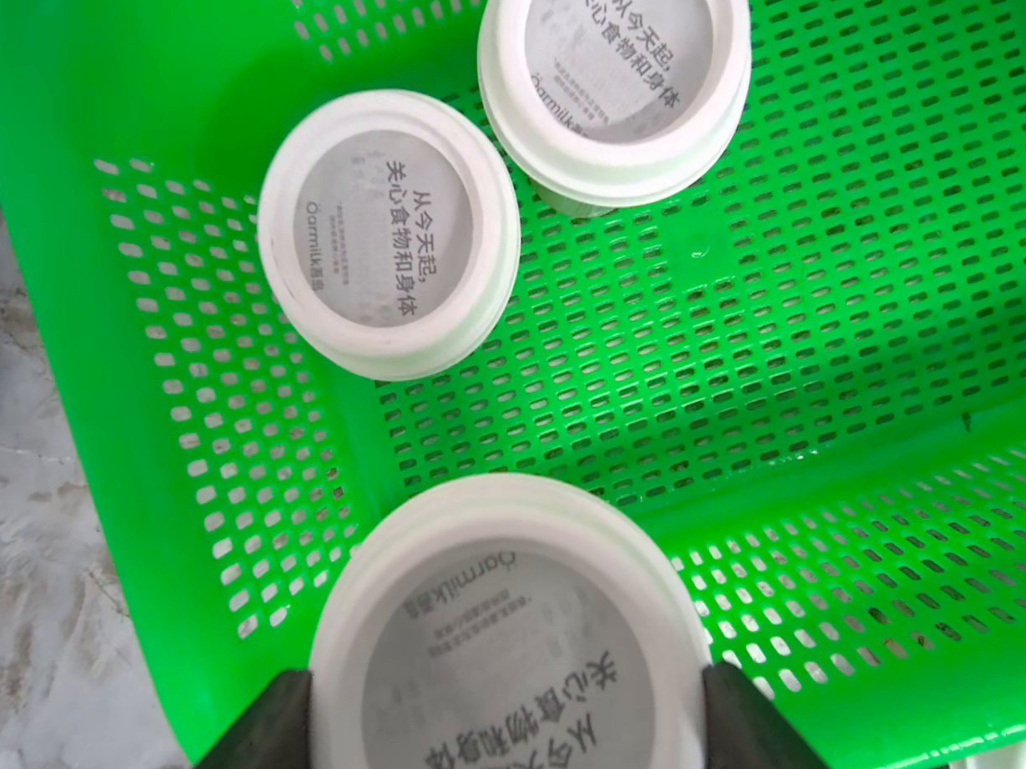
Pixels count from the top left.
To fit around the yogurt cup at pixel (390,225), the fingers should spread 6.7 centimetres.
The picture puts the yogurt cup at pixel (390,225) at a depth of 14.6 centimetres.
